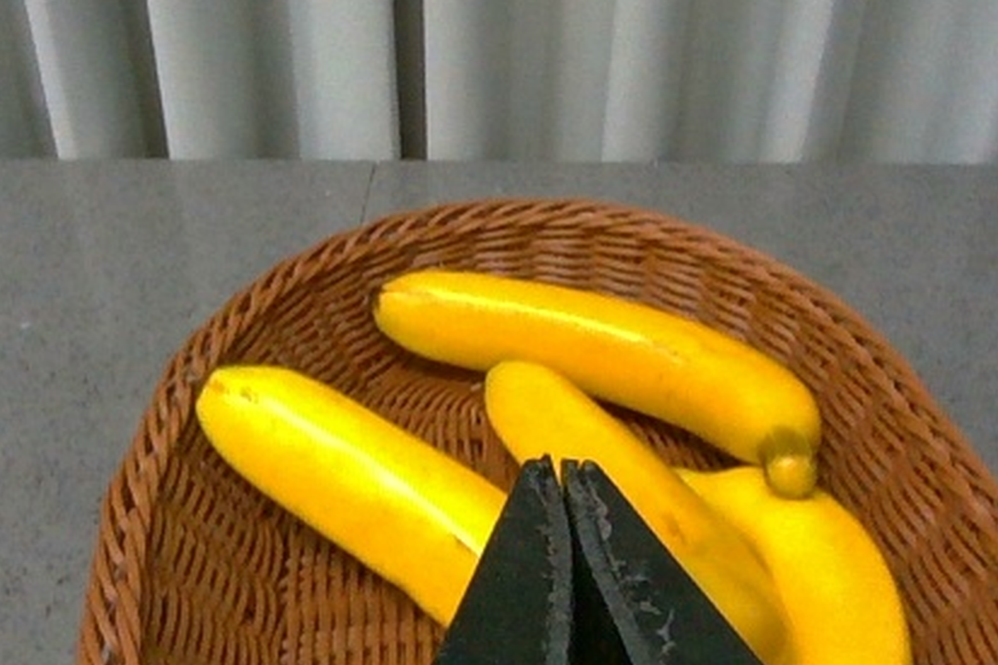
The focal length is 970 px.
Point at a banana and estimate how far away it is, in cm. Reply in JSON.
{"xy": [636, 356], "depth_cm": 36.6}
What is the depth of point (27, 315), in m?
0.475
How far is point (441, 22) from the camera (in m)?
0.598
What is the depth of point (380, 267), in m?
0.408
